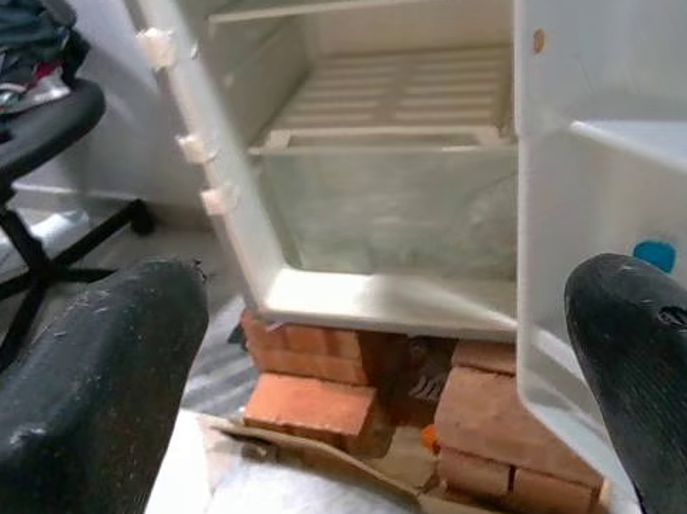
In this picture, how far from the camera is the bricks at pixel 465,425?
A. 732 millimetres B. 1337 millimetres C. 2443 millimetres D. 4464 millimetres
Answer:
A
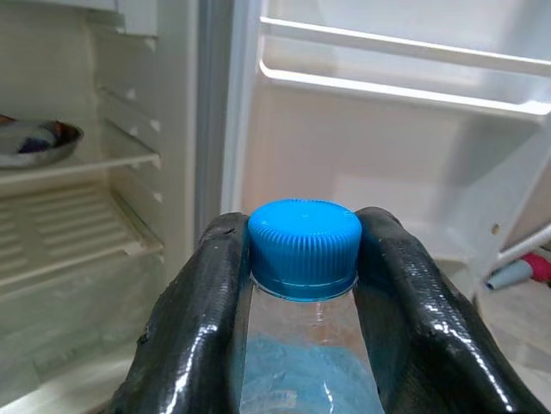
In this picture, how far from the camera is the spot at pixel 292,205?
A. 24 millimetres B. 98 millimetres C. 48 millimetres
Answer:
B
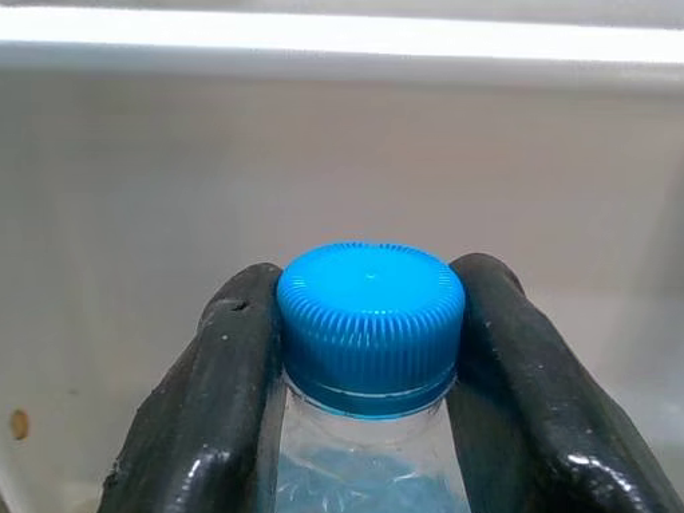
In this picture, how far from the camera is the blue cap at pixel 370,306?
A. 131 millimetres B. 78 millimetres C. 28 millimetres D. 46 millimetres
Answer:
B
